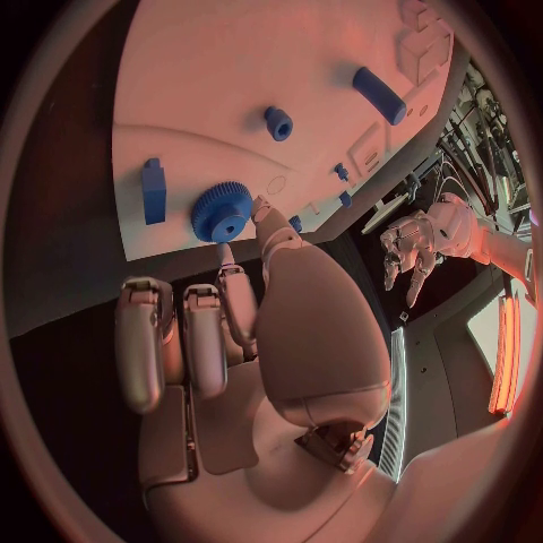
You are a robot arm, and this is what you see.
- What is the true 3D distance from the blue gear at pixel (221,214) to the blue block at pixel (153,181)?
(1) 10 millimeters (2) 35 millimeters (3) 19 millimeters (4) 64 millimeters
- (4)
